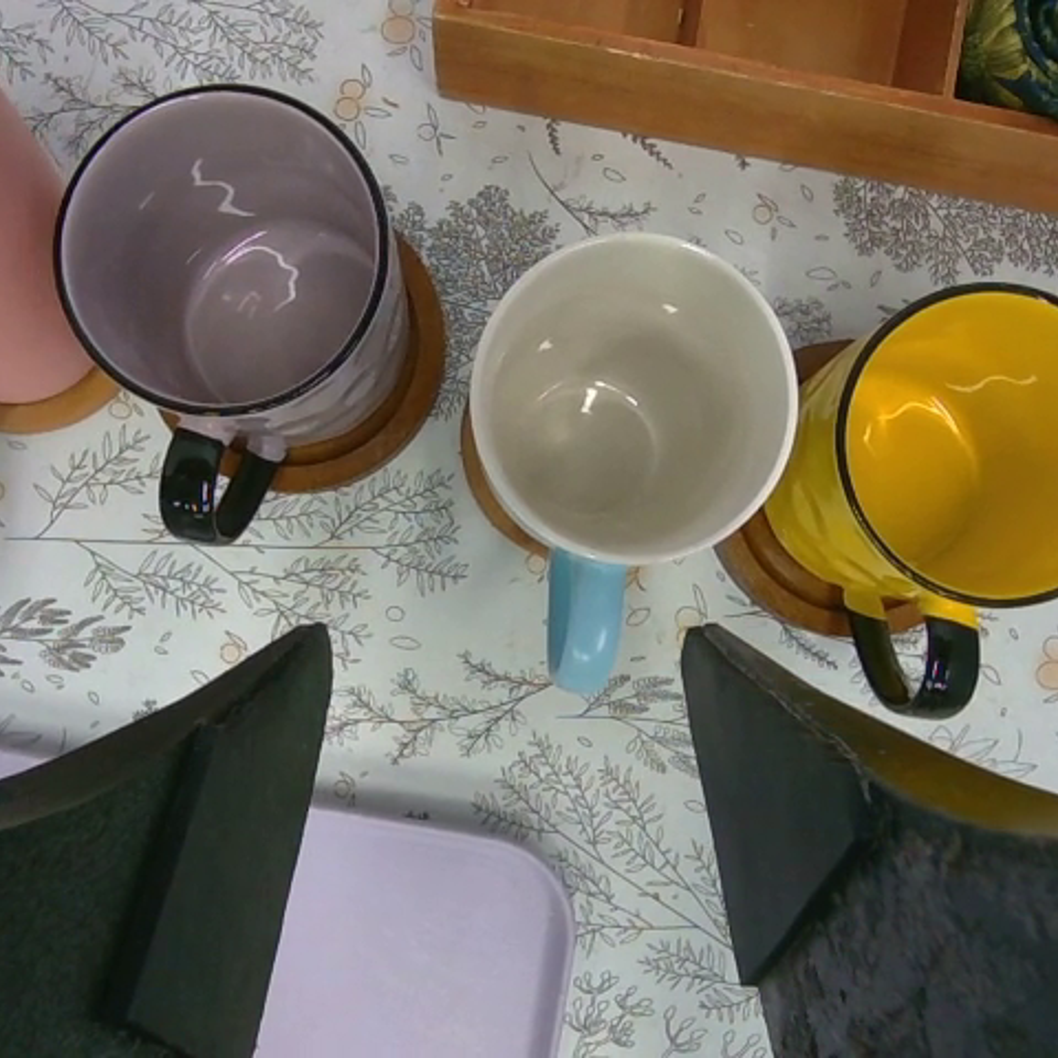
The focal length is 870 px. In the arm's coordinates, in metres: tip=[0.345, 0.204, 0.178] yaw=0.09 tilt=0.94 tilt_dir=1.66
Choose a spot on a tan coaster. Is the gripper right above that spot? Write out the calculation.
Tan coaster: at (754, 556)
Where the gripper would land: (507, 620)
Error right in the picture: about 0.089 m
Error up in the picture: about 0.023 m
Picture right, in the arm's axes = (cos(yaw), sin(yaw)) = (cos(0.09), sin(0.09)) = (0.996, 0.090)
Picture up, in the arm's axes = (-sin(yaw), cos(yaw)) = (-0.090, 0.996)
Move = error right * picture right + error up * picture up = 0.089 * (0.996, 0.090) + 0.023 * (-0.090, 0.996) = (0.087, 0.031) m
Goal = tip + move = (0.345, 0.204) + (0.087, 0.031) = (0.432, 0.235) m
Length of the move = sqrt(0.087^2 + 0.031^2) = 0.092 m
Lined up (within 0.02 m)? 0.092 >= 0.02, so no
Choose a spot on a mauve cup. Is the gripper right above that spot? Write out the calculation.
Mauve cup: at (230, 285)
Where the gripper would land: (507, 620)
Error right in the picture: about -0.098 m
Error up in the picture: about 0.118 m
Picture right, in the arm's axes = (cos(yaw), sin(yaw)) = (cos(0.09), sin(0.09)) = (0.996, 0.090)
Picture up, in the arm's axes = (-sin(yaw), cos(yaw)) = (-0.090, 0.996)
Move = error right * picture right + error up * picture up = -0.098 * (0.996, 0.090) + 0.118 * (-0.090, 0.996) = (-0.108, 0.109) m
Goal = tip + move = (0.345, 0.204) + (-0.108, 0.109) = (0.237, 0.313) m
Length of the move = sqrt((-0.108)^2 + 0.109^2) = 0.153 m
Lined up (within 0.02 m)? 0.153 >= 0.02, so no
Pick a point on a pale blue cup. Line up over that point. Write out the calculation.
Pale blue cup: at (631, 395)
Where the gripper would land: (507, 620)
Error right in the picture: about 0.044 m
Error up in the picture: about 0.081 m
Picture right, in the arm's axes = (cos(yaw), sin(yaw)) = (cos(0.09), sin(0.09)) = (0.996, 0.090)
Picture up, in the arm's axes = (-sin(yaw), cos(yaw)) = (-0.090, 0.996)
Move = error right * picture right + error up * picture up = 0.044 * (0.996, 0.090) + 0.081 * (-0.090, 0.996) = (0.037, 0.085) m
Goal = tip + move = (0.345, 0.204) + (0.037, 0.085) = (0.382, 0.289) m
Length of the move = sqrt(0.037^2 + 0.085^2) = 0.093 m
Lined up already (within 0.02 m)? 0.093 >= 0.02, so no
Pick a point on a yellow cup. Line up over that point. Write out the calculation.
Yellow cup: at (975, 457)
Where the gripper would land: (507, 620)
Error right in the picture: about 0.168 m
Error up in the picture: about 0.059 m
Picture right, in the arm's axes = (cos(yaw), sin(yaw)) = (cos(0.09), sin(0.09)) = (0.996, 0.090)
Picture up, in the arm's axes = (-sin(yaw), cos(yaw)) = (-0.090, 0.996)
Move = error right * picture right + error up * picture up = 0.168 * (0.996, 0.090) + 0.059 * (-0.090, 0.996) = (0.162, 0.074) m
Goal = tip + move = (0.345, 0.204) + (0.162, 0.074) = (0.507, 0.278) m
Length of the move = sqrt(0.162^2 + 0.074^2) = 0.178 m
Lined up already (within 0.02 m)? 0.178 >= 0.02, so no
